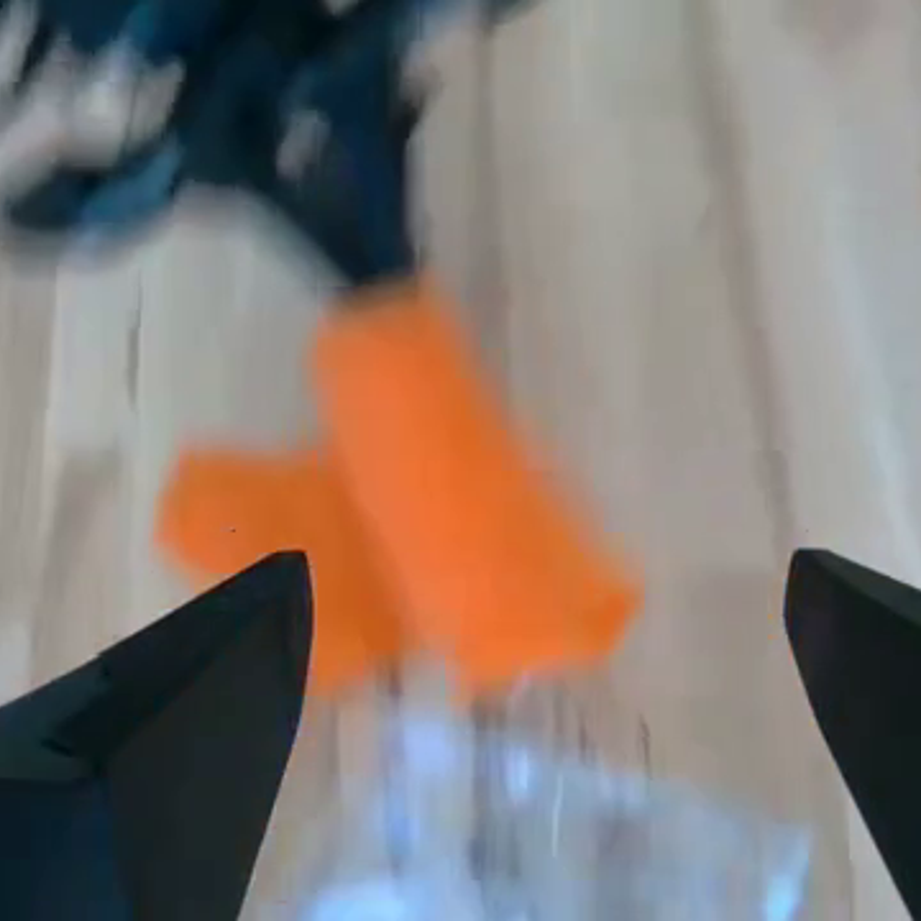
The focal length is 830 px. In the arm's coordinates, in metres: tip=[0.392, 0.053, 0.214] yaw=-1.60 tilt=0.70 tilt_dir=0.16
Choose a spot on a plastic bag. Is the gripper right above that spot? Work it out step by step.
Plastic bag: at (500, 832)
Spot straight below the gripper: (594, 687)
Gap right in the image ≈ -0.037 m
Gap up in the image ≈ -0.051 m
Image right, in the arm's axes = (cos(yaw), sin(yaw)) = (cos(-1.60), sin(-1.60)) = (-0.029, -1.000)
Image up, in the arm's axes = (-sin(yaw), cos(yaw)) = (1.000, -0.029)
Move = gap right × image right + gap up × image up = -0.037 × (-0.029, -1.000) + (-0.051) × (1.000, -0.029) = (-0.050, 0.038) m
New position = tip + move = (0.392, 0.053) + (-0.050, 0.038) = (0.342, 0.091) m
Length of the move = √((-0.050)² + 0.038²) = 0.063 m
Lined up (within 0.02 m)? 0.063 ≥ 0.02, so no
